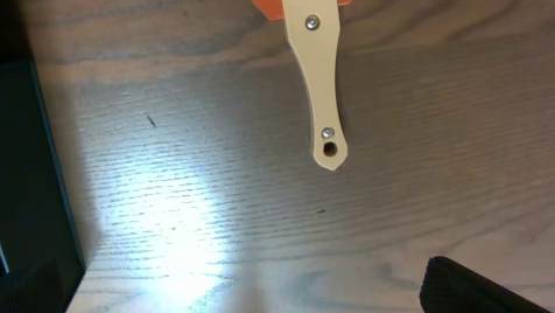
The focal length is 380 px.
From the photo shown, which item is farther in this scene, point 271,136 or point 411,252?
point 411,252

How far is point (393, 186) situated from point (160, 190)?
0.600ft

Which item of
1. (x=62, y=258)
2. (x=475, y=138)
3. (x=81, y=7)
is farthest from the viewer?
(x=475, y=138)

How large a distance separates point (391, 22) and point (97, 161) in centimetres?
23.2

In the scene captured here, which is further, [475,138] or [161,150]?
[475,138]

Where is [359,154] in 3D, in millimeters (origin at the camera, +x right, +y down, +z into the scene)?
(62, -2, 295)

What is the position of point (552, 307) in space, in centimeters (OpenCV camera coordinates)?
(25.0, 13.8, 37.4)

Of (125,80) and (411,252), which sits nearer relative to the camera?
(125,80)

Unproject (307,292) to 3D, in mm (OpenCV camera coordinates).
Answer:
(25, 120, 340)

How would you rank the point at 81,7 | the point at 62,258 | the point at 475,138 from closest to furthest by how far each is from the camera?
the point at 81,7, the point at 62,258, the point at 475,138

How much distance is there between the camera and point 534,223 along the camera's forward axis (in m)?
0.34

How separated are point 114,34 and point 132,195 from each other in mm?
121

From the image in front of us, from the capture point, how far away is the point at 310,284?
1.105 ft

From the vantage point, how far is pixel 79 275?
29.7cm

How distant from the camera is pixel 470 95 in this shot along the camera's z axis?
0.29m

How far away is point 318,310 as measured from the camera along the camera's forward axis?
34.9 cm

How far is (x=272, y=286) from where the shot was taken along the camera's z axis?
333mm

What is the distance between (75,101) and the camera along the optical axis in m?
0.26

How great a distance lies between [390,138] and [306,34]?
10.5cm

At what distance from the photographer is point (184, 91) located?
26.2 cm

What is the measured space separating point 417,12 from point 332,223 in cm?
16.8

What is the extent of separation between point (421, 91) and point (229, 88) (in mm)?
138

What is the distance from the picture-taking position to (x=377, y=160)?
0.30m
